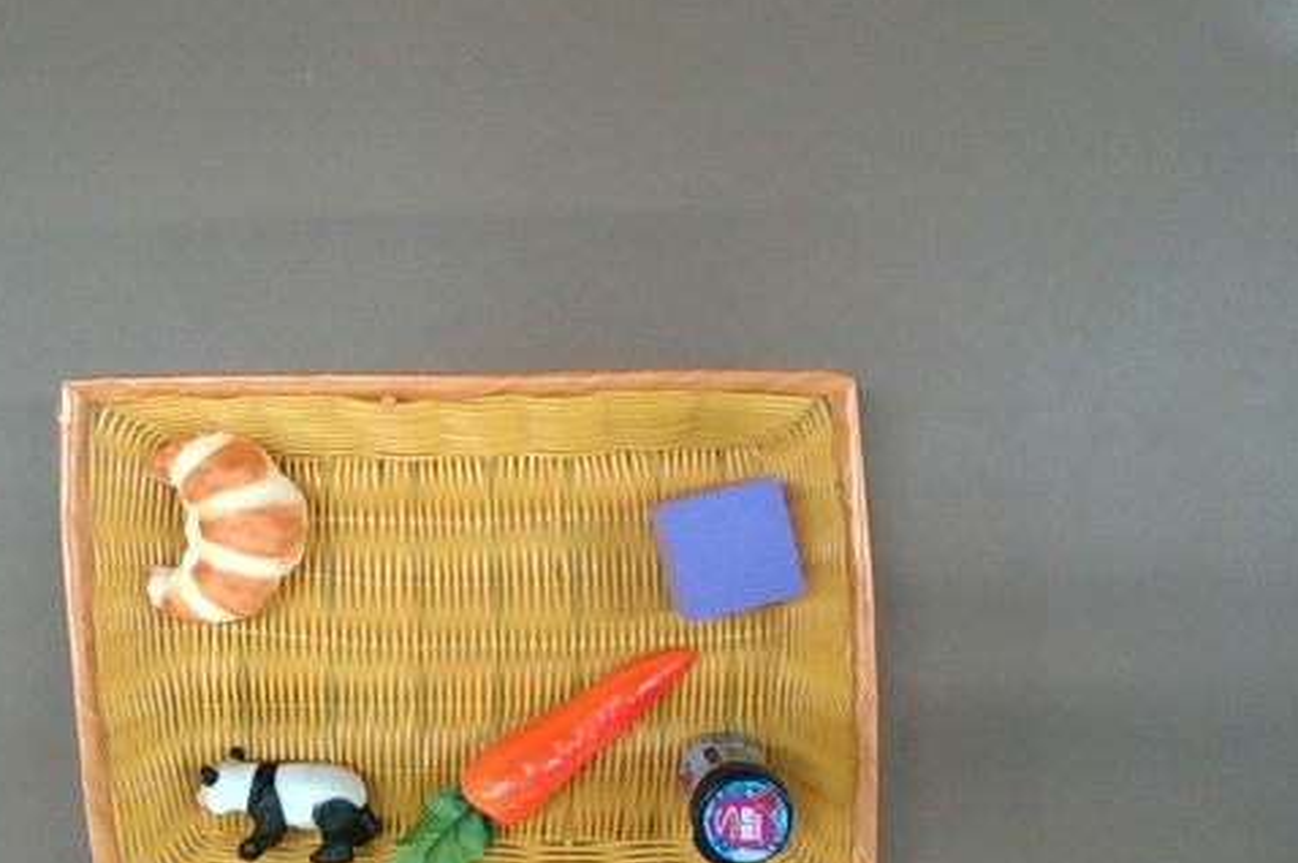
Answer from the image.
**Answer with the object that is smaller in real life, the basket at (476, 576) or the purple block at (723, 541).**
the purple block

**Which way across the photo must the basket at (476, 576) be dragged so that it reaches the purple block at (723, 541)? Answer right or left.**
right

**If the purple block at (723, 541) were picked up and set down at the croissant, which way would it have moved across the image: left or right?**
left

